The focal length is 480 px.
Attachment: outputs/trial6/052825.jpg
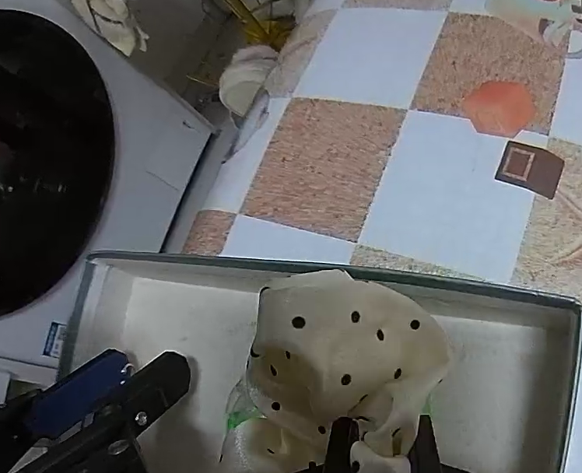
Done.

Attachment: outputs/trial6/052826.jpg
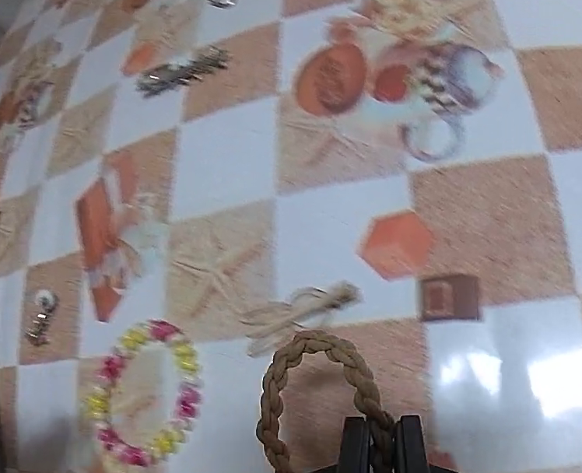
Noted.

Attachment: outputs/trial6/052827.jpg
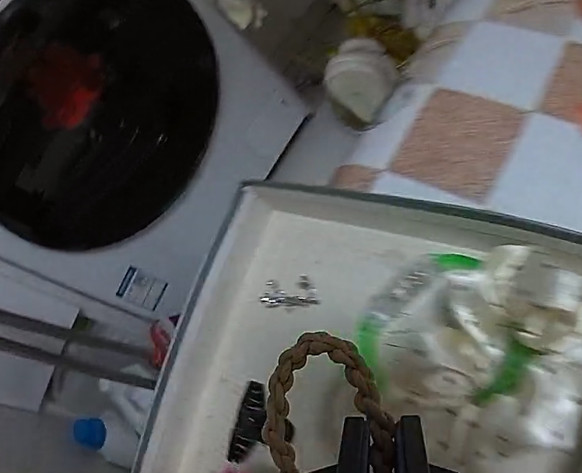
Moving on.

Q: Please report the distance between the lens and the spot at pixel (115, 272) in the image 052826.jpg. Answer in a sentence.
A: The distance from the camera to the spot at pixel (115, 272) in the image 052826.jpg is 25.9 cm.
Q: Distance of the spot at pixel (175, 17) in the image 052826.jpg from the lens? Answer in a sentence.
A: Measured from the camera, the spot at pixel (175, 17) in the image 052826.jpg is 33.7 cm away.
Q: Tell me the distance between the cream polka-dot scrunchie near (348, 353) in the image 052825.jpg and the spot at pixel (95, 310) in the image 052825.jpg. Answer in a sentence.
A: The direct distance between the cream polka-dot scrunchie near (348, 353) in the image 052825.jpg and the spot at pixel (95, 310) in the image 052825.jpg works out to 16.2 cm.
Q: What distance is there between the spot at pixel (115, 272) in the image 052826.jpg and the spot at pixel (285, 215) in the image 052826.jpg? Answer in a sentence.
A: Going straight from the spot at pixel (115, 272) in the image 052826.jpg to the spot at pixel (285, 215) in the image 052826.jpg covers 10.6 cm.
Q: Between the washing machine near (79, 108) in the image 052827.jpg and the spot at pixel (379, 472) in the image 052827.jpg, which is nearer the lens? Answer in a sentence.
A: Of the spot at pixel (379, 472) in the image 052827.jpg and the washing machine near (79, 108) in the image 052827.jpg, the one in front from the camera's view is the spot at pixel (379, 472) in the image 052827.jpg.
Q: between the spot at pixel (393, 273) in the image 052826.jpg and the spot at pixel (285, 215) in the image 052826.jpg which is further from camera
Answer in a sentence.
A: For the spot at pixel (393, 273) in the image 052826.jpg versus the spot at pixel (285, 215) in the image 052826.jpg, the deeper object is the spot at pixel (285, 215) in the image 052826.jpg.
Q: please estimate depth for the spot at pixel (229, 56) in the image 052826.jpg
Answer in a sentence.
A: The camera sees the spot at pixel (229, 56) in the image 052826.jpg at a depth of 29.0 cm.
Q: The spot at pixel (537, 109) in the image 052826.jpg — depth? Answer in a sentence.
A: The spot at pixel (537, 109) in the image 052826.jpg lies at roughly 19.9 cm from the camera.
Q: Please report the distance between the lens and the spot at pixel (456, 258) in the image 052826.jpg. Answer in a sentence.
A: The z-distance from the camera to the spot at pixel (456, 258) in the image 052826.jpg is 18.8 cm.
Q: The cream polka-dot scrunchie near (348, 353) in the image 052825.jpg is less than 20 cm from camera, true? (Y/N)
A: Y.
